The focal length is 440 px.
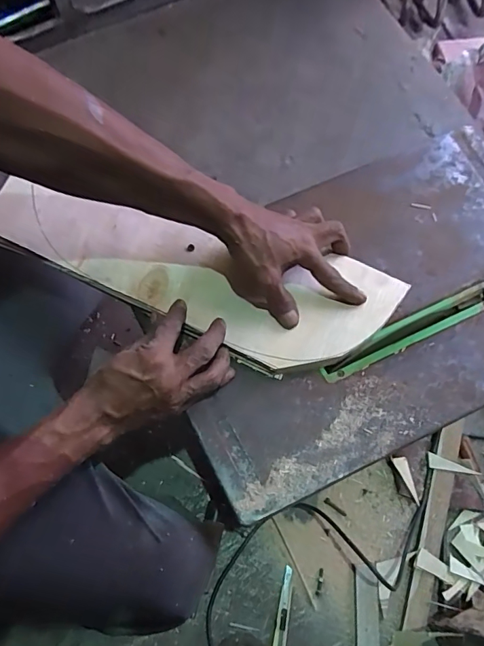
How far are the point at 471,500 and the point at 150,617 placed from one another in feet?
1.718

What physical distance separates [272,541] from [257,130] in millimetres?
761

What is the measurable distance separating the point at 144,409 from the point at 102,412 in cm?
3.9

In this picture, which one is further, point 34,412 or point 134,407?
point 34,412

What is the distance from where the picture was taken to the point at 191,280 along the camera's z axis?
51.4 centimetres

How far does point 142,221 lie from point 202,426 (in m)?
0.240

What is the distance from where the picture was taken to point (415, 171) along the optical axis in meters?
0.627

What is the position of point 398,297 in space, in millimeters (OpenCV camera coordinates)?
(172, -17, 508)

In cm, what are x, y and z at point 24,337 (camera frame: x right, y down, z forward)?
(-26.2, 2.8, 54.5)

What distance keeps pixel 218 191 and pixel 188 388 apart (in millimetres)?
181

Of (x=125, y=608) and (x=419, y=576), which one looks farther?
(x=419, y=576)

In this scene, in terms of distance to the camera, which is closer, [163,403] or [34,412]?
[163,403]

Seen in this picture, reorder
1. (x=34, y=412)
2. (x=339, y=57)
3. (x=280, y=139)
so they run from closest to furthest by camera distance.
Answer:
(x=34, y=412)
(x=280, y=139)
(x=339, y=57)

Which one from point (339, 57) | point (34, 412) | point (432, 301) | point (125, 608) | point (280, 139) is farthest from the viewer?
point (339, 57)

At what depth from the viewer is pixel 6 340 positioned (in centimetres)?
53.0

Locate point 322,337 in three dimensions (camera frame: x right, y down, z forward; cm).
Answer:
(8.5, 2.4, 48.4)

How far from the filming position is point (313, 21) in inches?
43.47

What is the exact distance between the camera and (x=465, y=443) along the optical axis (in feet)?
2.273

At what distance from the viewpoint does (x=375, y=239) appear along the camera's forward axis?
565 mm

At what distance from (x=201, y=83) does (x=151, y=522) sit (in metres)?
0.867

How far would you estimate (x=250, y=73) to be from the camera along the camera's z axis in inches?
41.23

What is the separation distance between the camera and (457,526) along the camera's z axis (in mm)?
634

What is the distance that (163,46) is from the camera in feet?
3.360
